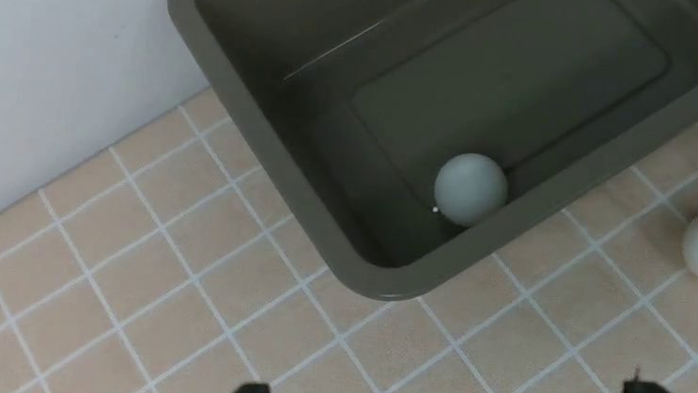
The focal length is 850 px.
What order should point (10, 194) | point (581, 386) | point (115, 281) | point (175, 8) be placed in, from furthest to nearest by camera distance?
point (10, 194), point (115, 281), point (175, 8), point (581, 386)

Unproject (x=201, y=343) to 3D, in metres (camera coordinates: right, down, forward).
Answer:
(-0.080, 0.081, 0.471)

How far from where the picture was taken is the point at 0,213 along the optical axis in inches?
20.99

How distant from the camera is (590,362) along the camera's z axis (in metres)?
0.429

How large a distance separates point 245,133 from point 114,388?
0.529 ft

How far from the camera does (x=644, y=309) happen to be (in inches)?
17.17

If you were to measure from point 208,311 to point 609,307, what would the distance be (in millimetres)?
220

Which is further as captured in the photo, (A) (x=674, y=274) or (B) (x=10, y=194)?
(B) (x=10, y=194)

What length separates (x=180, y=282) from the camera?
49.0cm

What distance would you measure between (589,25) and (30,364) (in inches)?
15.01

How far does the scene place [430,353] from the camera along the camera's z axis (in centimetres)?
44.6

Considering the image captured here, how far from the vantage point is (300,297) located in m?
0.474

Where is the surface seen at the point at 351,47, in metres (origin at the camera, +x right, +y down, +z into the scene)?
(0.002, -0.094, 0.544)

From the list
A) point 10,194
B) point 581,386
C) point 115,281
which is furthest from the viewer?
point 10,194

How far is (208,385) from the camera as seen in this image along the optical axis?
1.507 feet

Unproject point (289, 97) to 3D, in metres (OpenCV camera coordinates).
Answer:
(-0.036, -0.061, 0.535)

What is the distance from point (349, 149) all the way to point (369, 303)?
0.098m

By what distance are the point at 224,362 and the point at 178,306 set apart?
0.044 meters

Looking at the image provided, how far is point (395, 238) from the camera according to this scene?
478mm

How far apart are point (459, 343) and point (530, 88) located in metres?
0.164

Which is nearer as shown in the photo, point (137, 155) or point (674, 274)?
point (674, 274)

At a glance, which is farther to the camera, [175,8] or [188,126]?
[188,126]

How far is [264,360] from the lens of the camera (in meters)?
0.460
